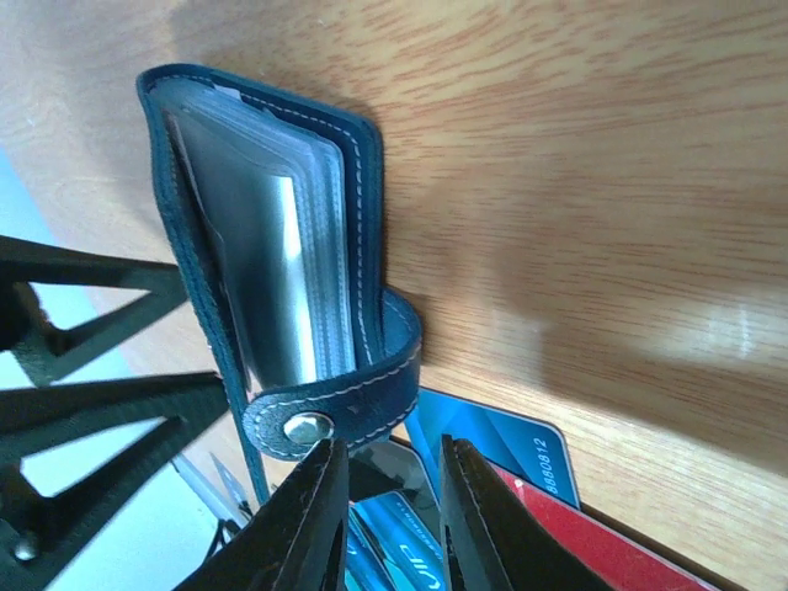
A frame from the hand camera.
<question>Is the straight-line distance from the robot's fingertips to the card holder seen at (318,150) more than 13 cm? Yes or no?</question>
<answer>no</answer>
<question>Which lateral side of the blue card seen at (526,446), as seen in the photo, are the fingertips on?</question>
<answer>left</answer>
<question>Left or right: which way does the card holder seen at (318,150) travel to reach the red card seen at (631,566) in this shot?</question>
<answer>right</answer>
